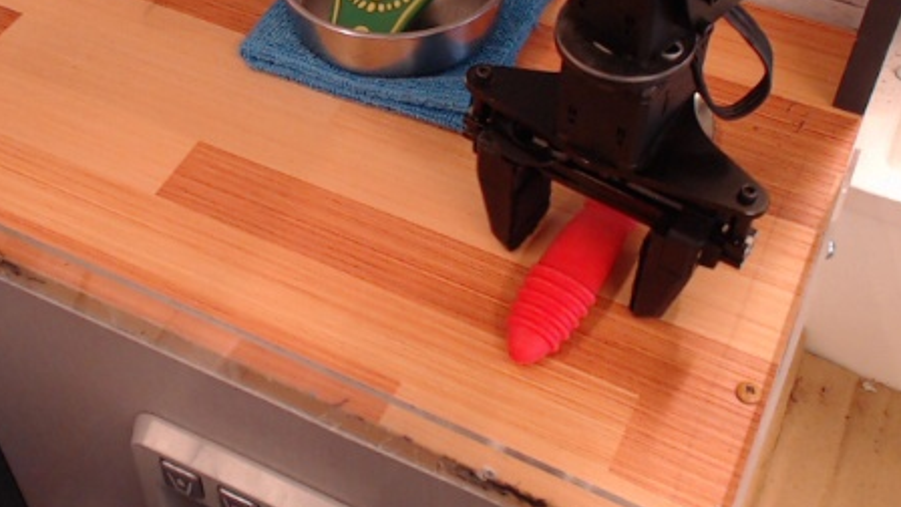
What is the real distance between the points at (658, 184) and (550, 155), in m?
0.043
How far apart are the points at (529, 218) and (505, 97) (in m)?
0.062
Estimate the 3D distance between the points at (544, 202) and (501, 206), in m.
0.031
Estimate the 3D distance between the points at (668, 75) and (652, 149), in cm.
4.5
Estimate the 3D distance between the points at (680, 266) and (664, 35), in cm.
8.2
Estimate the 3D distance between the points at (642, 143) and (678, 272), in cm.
4.6
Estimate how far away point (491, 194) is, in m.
0.415
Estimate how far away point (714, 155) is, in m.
0.373
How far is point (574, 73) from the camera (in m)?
0.343
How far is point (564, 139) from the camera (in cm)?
37.7
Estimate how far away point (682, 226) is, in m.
0.373
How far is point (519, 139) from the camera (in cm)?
40.3
